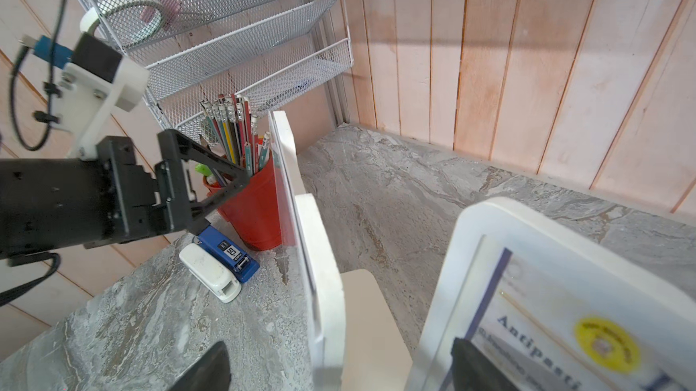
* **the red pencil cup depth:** 356 mm.
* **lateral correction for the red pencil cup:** Left 130 mm.
